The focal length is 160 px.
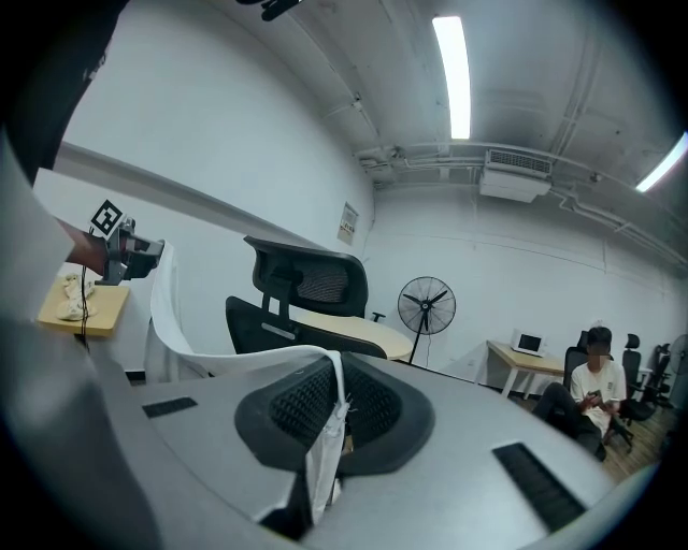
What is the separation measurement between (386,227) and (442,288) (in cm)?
142.7

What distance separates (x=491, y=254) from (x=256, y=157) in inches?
121.85

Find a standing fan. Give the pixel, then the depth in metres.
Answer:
(427, 306), 2.017 metres

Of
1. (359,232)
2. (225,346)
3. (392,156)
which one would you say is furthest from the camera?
(359,232)

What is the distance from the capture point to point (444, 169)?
6.920 ft

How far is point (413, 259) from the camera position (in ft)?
8.208

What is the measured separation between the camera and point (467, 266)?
208.4 centimetres

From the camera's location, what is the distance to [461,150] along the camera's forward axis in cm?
171.3

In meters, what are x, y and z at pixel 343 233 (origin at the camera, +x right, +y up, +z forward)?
(-0.003, 0.592, 2.316)

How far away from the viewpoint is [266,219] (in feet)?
4.298

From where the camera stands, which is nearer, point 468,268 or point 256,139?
point 256,139

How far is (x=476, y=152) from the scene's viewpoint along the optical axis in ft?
5.235

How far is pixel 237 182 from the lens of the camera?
102.7cm

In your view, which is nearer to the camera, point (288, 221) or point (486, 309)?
point (288, 221)

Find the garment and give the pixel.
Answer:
(173,323)

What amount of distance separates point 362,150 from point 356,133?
27.3cm

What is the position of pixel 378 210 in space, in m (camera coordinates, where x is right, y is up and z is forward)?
(0.660, 1.211, 2.903)

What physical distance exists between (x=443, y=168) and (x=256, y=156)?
2607 millimetres

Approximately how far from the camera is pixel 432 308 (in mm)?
2019
